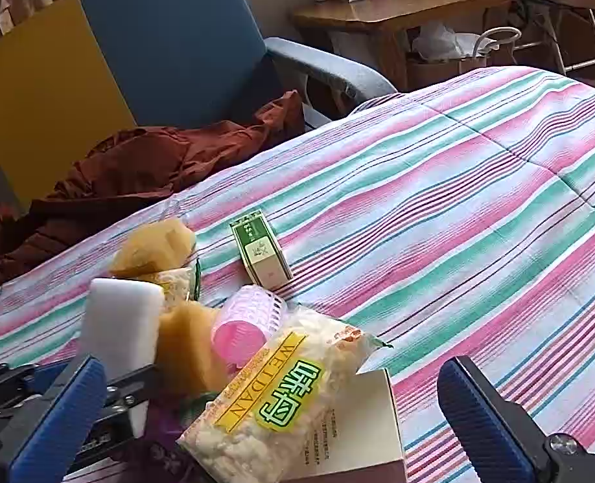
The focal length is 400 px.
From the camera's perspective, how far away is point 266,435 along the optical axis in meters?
0.150

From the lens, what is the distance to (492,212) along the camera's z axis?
309 millimetres

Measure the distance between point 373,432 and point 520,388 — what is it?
10.5 cm

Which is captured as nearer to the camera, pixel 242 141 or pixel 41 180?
pixel 242 141

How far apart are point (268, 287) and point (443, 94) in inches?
14.33

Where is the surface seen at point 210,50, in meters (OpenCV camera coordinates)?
(-0.204, -0.463, 0.868)

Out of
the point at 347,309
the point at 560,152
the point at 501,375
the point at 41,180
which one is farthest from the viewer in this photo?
the point at 41,180

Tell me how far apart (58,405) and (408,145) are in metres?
0.408

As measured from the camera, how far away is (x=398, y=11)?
80.1cm

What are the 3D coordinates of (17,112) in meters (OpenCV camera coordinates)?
(-0.682, -0.320, 0.762)

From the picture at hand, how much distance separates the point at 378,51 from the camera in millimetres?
835

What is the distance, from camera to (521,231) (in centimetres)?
28.4

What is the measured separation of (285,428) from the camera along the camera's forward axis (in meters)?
0.152

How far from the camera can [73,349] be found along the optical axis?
315mm

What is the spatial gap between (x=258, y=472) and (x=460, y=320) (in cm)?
16.7

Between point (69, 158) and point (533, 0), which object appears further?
point (533, 0)

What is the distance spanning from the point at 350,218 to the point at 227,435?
23.4cm

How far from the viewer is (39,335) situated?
13.54 inches

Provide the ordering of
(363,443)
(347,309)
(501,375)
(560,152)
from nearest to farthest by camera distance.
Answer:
(363,443)
(501,375)
(347,309)
(560,152)

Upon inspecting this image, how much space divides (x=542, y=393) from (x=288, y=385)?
0.499 feet

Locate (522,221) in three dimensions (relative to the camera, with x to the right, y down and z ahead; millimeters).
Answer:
(186, -16, 290)

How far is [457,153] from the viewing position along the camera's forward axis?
1.242ft

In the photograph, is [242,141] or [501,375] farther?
[242,141]
